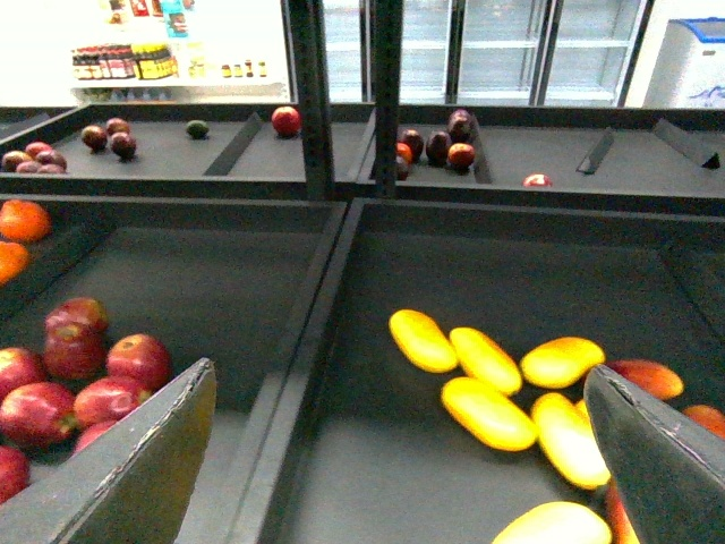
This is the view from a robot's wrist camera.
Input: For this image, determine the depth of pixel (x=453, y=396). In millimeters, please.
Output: 551 millimeters
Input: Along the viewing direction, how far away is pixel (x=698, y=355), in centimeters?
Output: 65 centimeters
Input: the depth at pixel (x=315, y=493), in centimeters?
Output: 49 centimeters
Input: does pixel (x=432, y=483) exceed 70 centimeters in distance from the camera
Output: Nope
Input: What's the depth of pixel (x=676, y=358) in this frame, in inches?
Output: 26 inches
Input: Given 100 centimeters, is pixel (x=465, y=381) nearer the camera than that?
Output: Yep
